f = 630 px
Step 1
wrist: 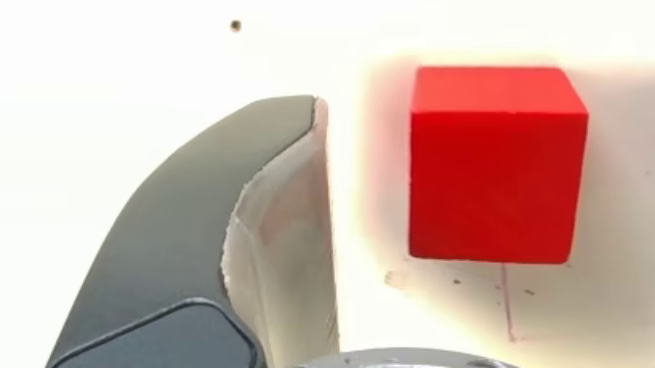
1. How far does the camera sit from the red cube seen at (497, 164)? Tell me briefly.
The red cube seen at (497, 164) appears at a camera distance of 148 millimeters.
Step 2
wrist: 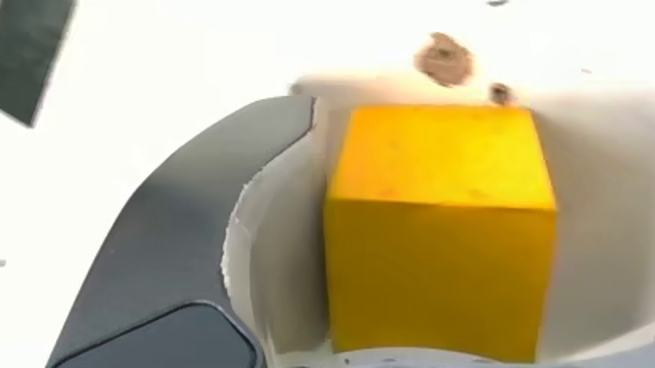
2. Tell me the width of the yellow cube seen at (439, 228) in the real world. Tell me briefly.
The yellow cube seen at (439, 228) is approximately 39 millimeters in width.
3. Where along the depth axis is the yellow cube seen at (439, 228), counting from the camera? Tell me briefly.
The estimated depth of the yellow cube seen at (439, 228) from the camera is 108 millimeters.
